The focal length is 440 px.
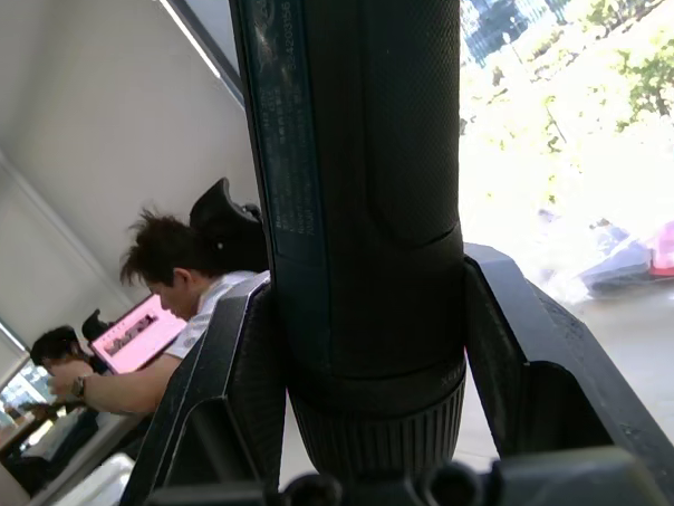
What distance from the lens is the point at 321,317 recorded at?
2.91 inches

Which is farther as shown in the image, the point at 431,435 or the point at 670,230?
the point at 670,230

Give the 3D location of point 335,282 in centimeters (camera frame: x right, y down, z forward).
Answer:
(0.0, 0.5, 7.0)

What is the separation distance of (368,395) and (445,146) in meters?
0.04

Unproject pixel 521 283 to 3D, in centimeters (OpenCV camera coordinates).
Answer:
(3.0, 0.5, 7.1)

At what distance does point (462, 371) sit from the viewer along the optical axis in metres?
0.09

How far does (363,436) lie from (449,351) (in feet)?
0.07

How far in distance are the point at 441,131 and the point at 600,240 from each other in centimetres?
41.6

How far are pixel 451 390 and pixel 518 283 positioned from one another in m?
0.03

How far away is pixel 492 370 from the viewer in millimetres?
68

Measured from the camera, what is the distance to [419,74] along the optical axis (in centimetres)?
6.1

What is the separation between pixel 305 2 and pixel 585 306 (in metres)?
0.40

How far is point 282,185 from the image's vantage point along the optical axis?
6.8cm

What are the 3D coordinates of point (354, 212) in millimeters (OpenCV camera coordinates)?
(3, -6, 65)

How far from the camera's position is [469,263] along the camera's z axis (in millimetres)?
81

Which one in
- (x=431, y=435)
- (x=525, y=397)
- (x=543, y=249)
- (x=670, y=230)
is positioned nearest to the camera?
(x=525, y=397)

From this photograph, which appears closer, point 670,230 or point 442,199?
point 442,199

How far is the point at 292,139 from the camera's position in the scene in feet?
0.21

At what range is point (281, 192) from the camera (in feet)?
0.23

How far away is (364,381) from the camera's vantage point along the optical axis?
0.252 feet

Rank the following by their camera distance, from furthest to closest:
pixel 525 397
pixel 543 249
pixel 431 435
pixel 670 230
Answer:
pixel 543 249, pixel 670 230, pixel 431 435, pixel 525 397

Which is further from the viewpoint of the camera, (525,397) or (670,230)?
(670,230)
